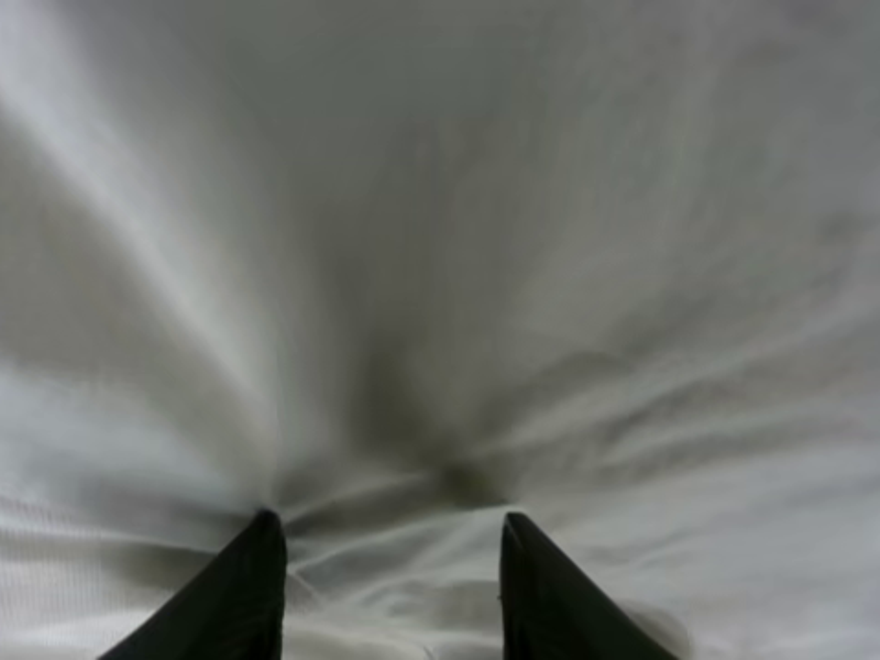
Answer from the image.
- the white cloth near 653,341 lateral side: right
